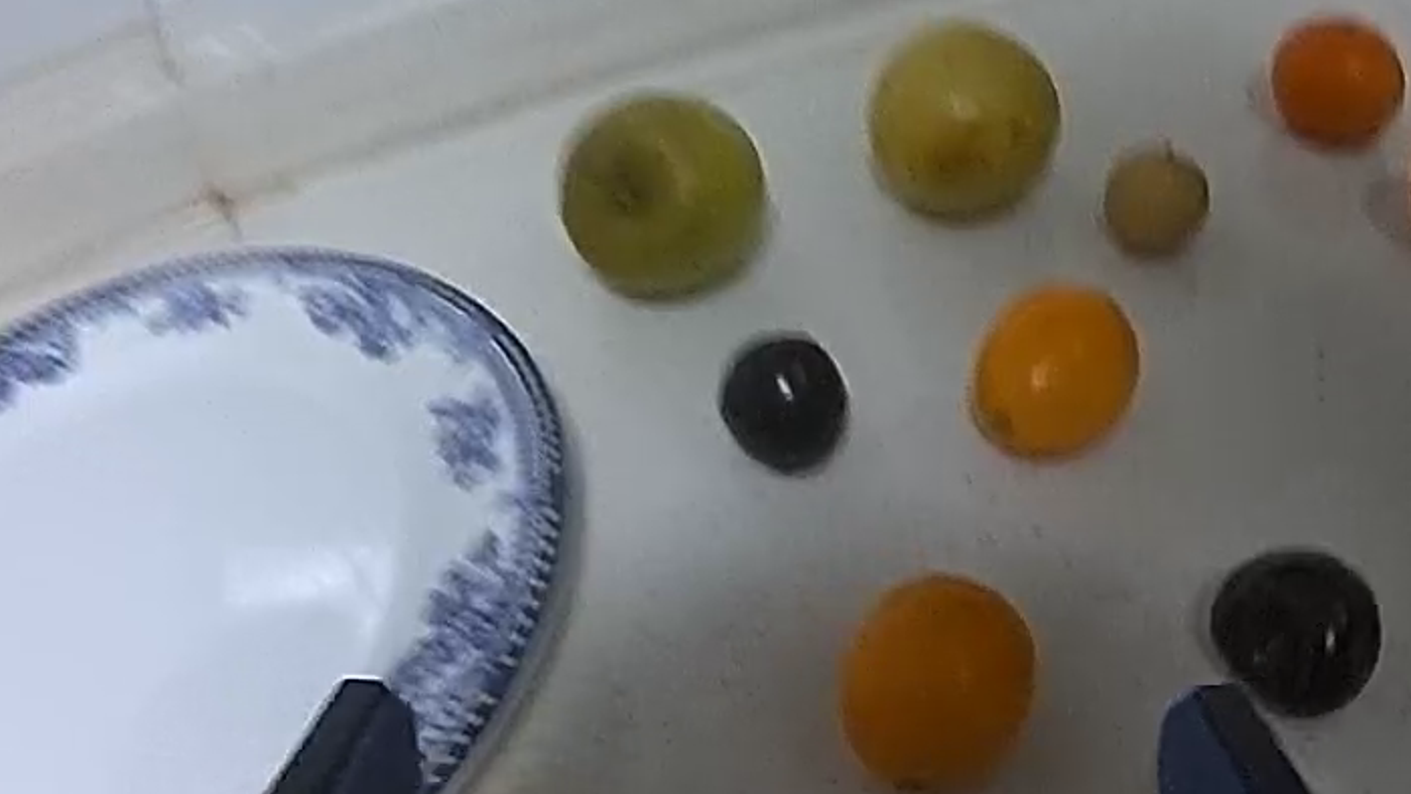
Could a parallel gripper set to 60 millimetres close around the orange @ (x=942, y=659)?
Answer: yes
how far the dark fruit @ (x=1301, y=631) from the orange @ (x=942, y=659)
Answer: 60 millimetres
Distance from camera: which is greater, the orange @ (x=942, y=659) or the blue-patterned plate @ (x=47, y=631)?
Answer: the blue-patterned plate
